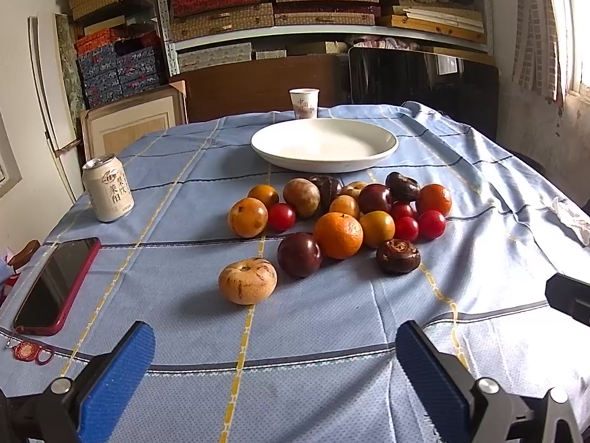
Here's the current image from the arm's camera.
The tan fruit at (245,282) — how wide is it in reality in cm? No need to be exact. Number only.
5

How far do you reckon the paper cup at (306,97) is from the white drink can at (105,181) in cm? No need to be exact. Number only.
49

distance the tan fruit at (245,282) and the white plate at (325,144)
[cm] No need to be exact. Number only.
39

